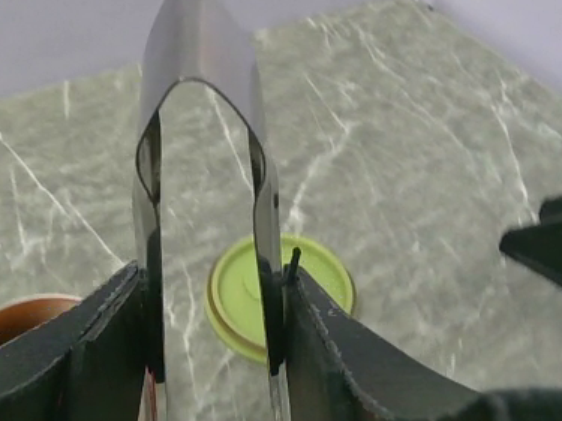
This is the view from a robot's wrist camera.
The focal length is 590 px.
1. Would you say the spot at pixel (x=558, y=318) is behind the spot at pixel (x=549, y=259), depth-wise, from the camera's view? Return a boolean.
True
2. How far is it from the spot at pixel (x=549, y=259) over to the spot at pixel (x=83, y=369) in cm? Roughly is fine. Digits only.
26
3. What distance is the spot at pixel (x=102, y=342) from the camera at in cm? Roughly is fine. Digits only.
9
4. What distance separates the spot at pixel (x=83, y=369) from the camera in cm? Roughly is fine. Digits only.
8
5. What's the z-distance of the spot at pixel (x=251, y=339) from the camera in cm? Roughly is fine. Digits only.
42
